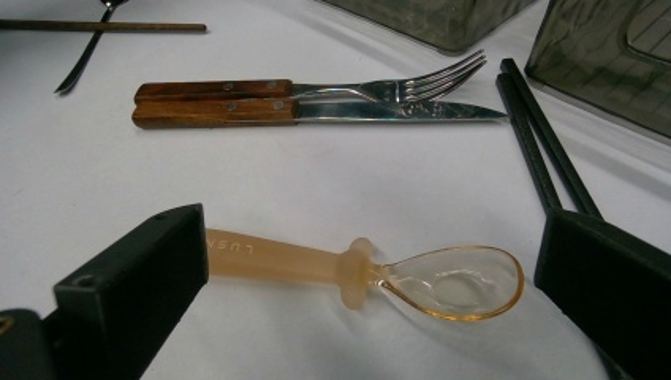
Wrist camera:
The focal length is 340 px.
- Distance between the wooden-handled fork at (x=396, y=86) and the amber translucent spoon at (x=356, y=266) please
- approx. 11.2cm
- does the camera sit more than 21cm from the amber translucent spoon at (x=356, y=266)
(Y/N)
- N
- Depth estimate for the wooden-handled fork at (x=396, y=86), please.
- approx. 19.0cm
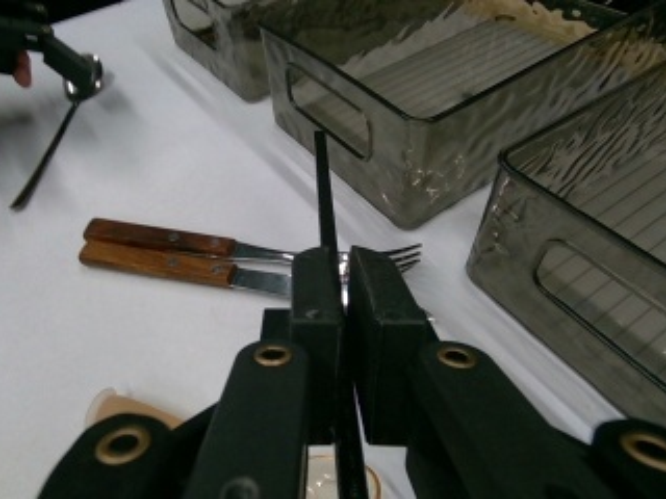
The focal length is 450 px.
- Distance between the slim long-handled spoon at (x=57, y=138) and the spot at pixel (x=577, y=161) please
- approx. 36.3cm
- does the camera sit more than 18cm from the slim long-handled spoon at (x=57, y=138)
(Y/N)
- Y
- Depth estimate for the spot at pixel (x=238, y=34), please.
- approx. 31.7cm
